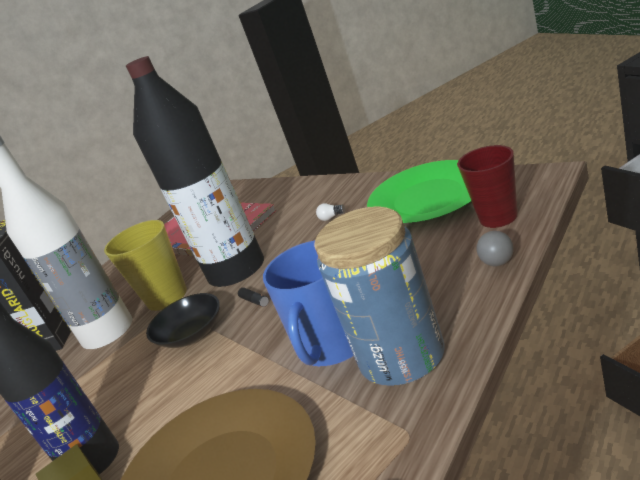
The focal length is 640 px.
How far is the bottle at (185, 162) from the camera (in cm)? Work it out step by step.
Real span ≈ 31.5 cm
Opposite edges: (134, 60), (244, 279)
Span in pixels = sqrt((244 - 134)^2 + (279 - 60)^2) = 245 px
Depth = focal length * real span / span in pixels = 640 * 31.5 / 245 = 82.3 cm
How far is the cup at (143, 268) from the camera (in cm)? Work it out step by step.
Real span ≈ 7.2 cm
Opposite edges: (126, 279), (173, 251)
Span in pixels = sqrt((173 - 126)^2 + (279 - 251)^2) = 55 px
Depth = focal length * real span / span in pixels = 640 * 7.2 / 55 = 83.8 cm
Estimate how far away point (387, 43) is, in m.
3.808
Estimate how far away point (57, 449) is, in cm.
61.9
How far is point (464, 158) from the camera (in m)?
0.789
